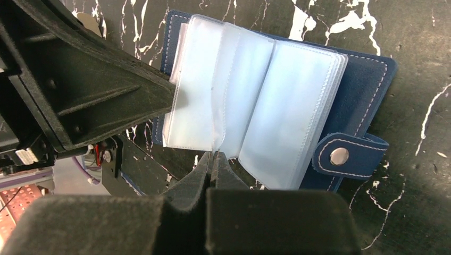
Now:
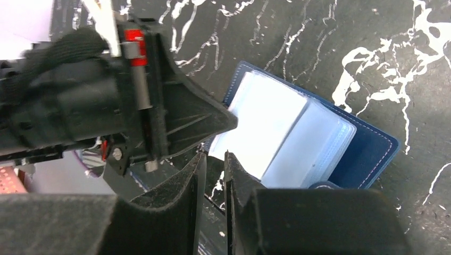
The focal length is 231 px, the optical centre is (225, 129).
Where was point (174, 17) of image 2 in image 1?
[132, 4]
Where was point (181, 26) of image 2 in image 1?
[139, 11]
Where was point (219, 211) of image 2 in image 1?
hidden
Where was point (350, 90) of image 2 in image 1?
[306, 29]
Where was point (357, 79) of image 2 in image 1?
[311, 14]
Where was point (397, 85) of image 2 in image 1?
[358, 7]
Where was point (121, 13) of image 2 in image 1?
[93, 15]
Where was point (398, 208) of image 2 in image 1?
[386, 166]
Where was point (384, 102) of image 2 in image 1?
[346, 33]
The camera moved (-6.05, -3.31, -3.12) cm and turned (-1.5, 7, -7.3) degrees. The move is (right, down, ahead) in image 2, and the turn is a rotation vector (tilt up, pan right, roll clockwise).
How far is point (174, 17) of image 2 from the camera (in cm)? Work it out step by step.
Match in image 1: (132, 4)
Lens distortion: small
Corrected for the turn = (132, 4) rotated by (1.5, -7, 7.3) degrees = (114, -25)
Disparity in x = 114 − 174 = -60 px
Pixels from centre = 114 − 225 = -111 px
Depth = (focal length × move right − pixels from centre × move ahead) / disparity = (231 × (-6.05) − (-111) × (-3.12)) / (-60) = (-1397.55 − 346.32) / (-60) = -1743.87 / (-60) = 29.1 cm
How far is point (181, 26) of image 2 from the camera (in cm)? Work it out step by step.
Match in image 1: (139, 11)
Lens distortion: small
Corrected for the turn = (139, 11) rotated by (1.5, -7, 7.3) degrees = (121, -16)
Disparity in x = 121 − 181 = -60 px
Pixels from centre = 121 − 225 = -104 px
Depth = (focal length × move right − pixels from centre × move ahead) / disparity = (231 × (-6.05) − (-104) × (-3.12)) / (-60) = (-1397.55 − 324.48) / (-60) = -1722.03 / (-60) = 28.7 cm
